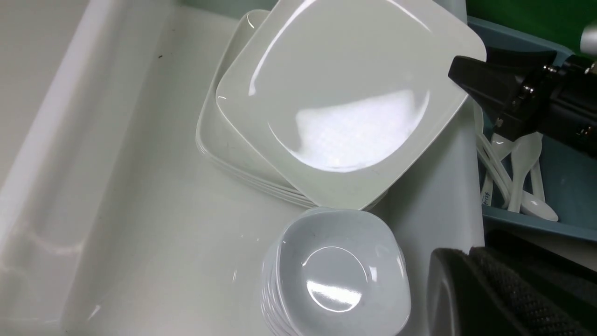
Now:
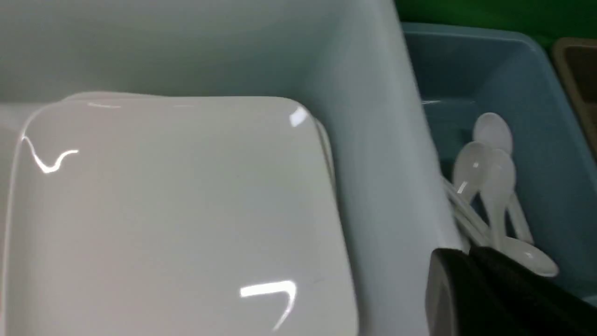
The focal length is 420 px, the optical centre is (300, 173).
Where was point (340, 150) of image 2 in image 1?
hidden
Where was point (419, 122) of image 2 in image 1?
hidden
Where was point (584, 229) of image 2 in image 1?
[584, 195]
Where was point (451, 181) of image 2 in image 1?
[490, 140]
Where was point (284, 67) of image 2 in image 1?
hidden
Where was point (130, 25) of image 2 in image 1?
out of view
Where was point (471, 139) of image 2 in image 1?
hidden
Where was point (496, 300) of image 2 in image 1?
on the gripper
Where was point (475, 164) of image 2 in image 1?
hidden
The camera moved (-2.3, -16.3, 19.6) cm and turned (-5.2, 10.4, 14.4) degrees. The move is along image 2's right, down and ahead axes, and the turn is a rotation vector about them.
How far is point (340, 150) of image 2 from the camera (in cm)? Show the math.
In image 1: hidden, so can't triangulate
Estimated depth ≈ 38.3 cm
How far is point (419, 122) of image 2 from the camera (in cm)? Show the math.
In image 1: hidden, so can't triangulate
Estimated depth ≈ 29.9 cm
